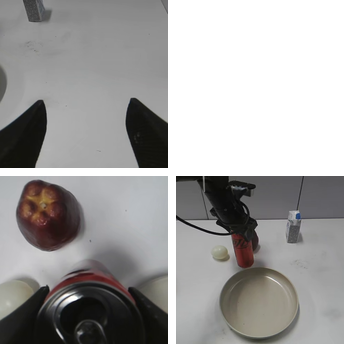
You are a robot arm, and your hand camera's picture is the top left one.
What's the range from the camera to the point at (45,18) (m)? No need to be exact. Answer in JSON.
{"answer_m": 0.59}
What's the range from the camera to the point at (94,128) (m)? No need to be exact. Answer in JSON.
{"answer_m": 0.35}
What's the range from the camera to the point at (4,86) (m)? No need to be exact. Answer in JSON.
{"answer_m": 0.42}
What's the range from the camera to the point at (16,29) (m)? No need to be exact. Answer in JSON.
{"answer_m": 0.56}
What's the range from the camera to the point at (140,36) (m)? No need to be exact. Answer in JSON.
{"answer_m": 0.50}
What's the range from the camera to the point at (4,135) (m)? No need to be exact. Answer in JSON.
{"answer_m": 0.08}
